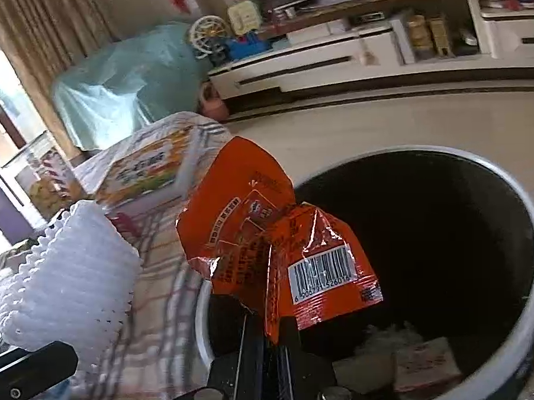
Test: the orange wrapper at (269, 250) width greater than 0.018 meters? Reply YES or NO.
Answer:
YES
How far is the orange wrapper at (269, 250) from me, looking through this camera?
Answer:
Depth: 13 centimeters.
